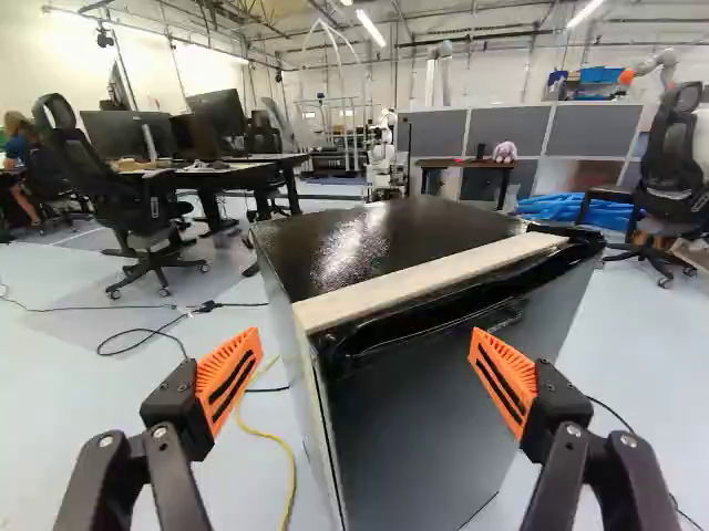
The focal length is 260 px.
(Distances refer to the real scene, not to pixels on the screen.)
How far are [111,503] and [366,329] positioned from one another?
0.186m

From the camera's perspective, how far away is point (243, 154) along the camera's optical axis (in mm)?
2085

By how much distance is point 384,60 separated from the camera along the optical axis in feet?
20.843

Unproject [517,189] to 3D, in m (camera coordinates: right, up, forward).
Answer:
(1.807, 1.021, 3.128)

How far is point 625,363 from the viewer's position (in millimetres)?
1217

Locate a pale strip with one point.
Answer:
[428,279]

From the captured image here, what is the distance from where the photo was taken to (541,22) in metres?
5.469

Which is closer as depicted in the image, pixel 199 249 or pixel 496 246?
pixel 496 246

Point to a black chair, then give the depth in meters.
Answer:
(139, 204), 1.454 meters

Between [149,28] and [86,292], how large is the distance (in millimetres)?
4973

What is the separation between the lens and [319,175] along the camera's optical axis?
6059 mm

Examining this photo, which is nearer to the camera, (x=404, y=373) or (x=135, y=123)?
(x=404, y=373)

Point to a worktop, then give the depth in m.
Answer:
(238, 175), 1.483 m

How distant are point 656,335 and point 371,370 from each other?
1.921m

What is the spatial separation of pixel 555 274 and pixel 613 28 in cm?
867.2

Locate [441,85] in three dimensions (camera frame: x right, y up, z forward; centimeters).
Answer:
(101.5, 253.9, 350.8)

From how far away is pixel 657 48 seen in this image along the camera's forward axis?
5135 mm

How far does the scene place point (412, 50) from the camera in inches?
242.55

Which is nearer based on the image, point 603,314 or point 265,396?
point 265,396

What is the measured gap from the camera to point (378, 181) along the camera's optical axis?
9.823 ft
